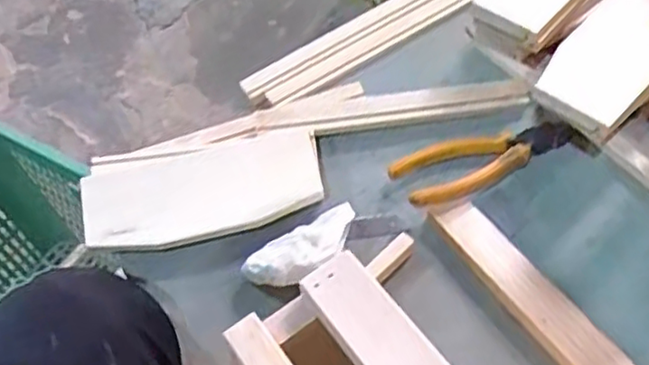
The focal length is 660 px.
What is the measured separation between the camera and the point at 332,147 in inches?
21.45

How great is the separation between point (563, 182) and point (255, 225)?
0.242m

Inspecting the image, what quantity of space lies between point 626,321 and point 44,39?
1.376m

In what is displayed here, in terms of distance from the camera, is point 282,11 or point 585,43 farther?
point 282,11

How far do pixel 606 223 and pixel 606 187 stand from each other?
32 mm

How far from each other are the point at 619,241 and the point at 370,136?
0.678 ft

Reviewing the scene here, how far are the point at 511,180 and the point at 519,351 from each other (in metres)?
0.139

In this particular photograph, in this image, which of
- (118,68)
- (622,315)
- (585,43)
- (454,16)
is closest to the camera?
(622,315)

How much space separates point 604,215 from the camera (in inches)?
19.48

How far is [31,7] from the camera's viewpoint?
147.9 cm

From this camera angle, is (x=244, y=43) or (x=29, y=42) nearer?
(x=244, y=43)

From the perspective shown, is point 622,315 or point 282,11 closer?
point 622,315

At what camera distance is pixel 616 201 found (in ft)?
1.636

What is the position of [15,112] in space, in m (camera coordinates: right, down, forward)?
(-0.617, -0.140, 1.312)

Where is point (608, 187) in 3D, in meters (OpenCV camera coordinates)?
(0.219, 0.004, 0.506)

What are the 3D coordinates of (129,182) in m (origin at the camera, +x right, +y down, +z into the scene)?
(-0.153, 0.000, 0.518)

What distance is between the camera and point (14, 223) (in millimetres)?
1027

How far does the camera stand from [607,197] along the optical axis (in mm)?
501

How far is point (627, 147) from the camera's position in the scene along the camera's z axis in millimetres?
508

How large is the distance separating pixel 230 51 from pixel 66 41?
36.3 cm

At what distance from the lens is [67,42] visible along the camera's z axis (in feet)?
4.512

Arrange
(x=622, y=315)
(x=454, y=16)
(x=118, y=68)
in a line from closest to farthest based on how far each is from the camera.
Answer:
1. (x=622, y=315)
2. (x=454, y=16)
3. (x=118, y=68)

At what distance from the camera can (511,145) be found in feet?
1.675
